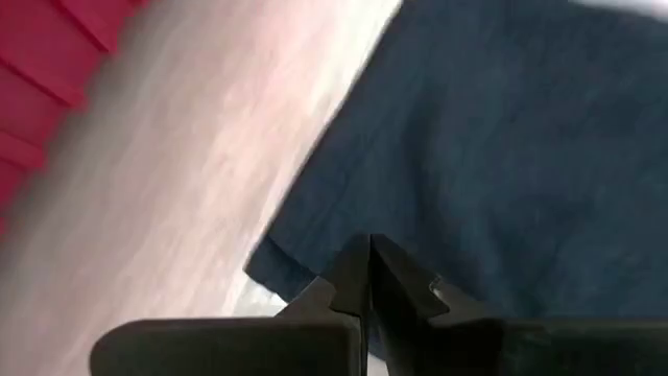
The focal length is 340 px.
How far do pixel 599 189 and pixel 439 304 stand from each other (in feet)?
0.484

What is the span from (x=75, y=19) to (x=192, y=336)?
7.56 inches

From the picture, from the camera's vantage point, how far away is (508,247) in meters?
0.156

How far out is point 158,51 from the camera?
198 mm

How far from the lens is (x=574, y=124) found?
17.1 centimetres

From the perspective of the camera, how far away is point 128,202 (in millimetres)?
170

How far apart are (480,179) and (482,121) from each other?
32 millimetres

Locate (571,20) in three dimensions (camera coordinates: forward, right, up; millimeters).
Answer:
(181, 127, 93)

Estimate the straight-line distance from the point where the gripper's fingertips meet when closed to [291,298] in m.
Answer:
0.060

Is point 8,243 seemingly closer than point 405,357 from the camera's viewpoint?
No

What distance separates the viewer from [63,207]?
17.0 centimetres

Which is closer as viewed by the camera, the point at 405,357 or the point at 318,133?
the point at 405,357

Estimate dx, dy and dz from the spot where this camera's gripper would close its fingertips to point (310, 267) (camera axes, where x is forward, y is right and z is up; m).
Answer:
(0.046, -0.022, -0.016)

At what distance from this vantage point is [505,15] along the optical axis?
18.6 centimetres

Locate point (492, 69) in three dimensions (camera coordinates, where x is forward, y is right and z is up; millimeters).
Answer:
(180, 83, 66)

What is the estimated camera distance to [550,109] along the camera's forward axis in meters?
0.174

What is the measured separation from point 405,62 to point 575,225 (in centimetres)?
11.7

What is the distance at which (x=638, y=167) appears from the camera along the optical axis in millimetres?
163

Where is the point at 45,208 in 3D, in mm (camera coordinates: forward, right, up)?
(170, -149, -9)

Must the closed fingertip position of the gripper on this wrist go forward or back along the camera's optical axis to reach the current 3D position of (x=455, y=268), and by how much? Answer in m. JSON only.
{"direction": "forward", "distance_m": 0.043}

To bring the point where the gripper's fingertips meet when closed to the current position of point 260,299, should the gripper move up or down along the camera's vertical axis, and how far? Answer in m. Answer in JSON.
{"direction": "down", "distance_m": 0.030}

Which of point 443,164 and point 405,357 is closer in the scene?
point 405,357

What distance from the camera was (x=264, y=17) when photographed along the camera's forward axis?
0.203m

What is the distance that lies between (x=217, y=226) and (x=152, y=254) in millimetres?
33

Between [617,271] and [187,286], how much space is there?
7.68 inches
